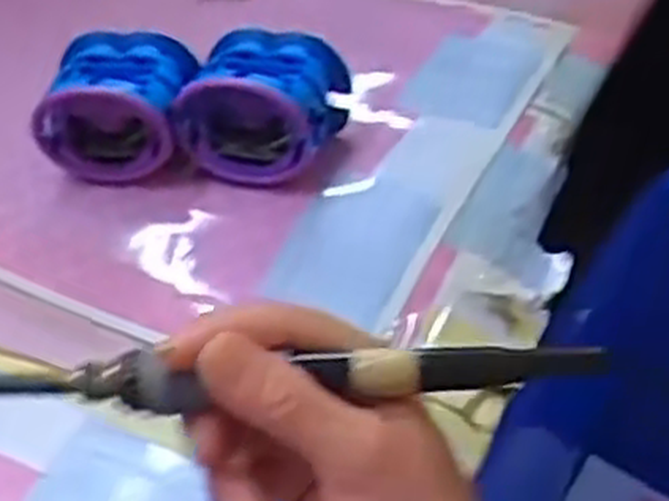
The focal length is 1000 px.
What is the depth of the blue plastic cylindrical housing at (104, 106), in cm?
60.1
